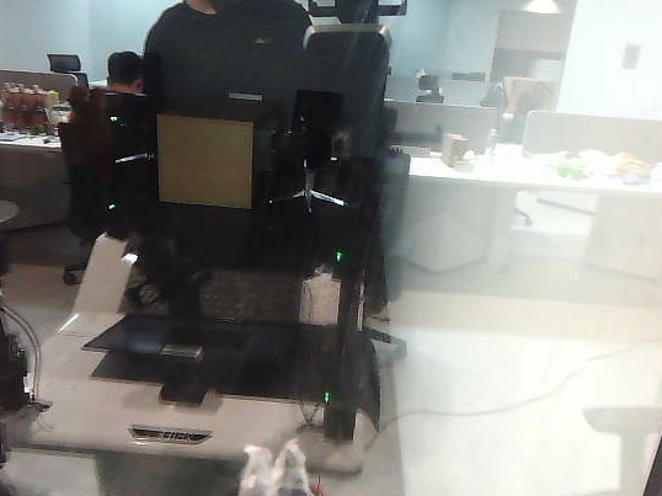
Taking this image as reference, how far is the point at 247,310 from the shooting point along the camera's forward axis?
1367 millimetres

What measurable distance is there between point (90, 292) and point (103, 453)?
0.514 metres

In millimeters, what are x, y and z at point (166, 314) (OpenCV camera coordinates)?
(-395, 159, 1350)

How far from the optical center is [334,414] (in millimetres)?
1054

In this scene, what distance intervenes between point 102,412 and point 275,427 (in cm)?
32.1

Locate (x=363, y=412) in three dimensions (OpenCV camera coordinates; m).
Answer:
(0.062, 0.314, 1.078)

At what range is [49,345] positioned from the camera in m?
1.236

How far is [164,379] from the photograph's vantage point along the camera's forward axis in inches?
44.85

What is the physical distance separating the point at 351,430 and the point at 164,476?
0.334 meters

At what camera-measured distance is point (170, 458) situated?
98.5 cm

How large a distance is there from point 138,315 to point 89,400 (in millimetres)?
284

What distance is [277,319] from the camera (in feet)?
4.471

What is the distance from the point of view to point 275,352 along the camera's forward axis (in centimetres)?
120.1

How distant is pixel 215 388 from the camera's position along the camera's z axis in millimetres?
1142

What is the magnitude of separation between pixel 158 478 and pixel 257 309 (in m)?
0.497

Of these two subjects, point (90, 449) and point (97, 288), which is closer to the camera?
point (90, 449)

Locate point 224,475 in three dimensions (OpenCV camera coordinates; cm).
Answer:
(-18.0, 38.4, 96.0)

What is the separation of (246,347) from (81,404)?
0.331 metres

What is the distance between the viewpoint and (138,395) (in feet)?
3.622
